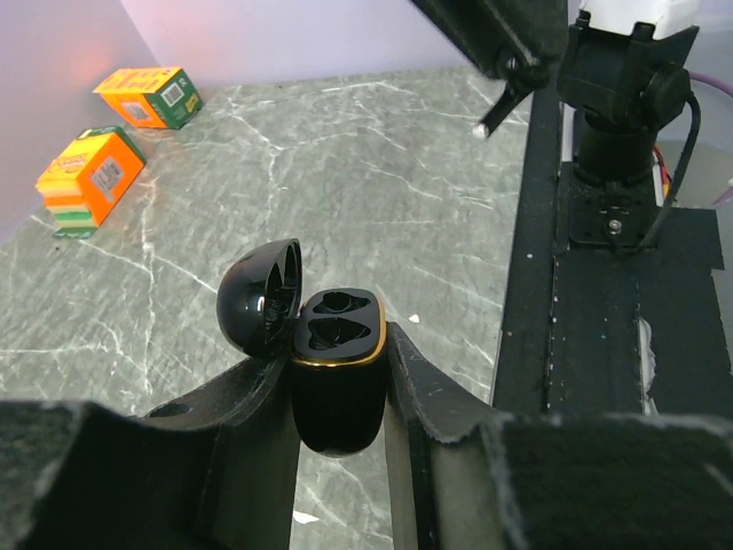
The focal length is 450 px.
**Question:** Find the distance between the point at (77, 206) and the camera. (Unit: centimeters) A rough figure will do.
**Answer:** 60 cm

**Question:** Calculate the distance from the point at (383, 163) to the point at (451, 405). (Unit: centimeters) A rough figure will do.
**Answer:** 49 cm

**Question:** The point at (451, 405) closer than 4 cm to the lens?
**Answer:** no

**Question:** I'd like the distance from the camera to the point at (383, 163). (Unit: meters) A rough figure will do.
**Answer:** 0.54 m

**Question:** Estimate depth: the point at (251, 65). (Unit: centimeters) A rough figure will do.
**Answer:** 79 cm

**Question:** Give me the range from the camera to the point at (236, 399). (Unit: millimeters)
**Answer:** 83 mm

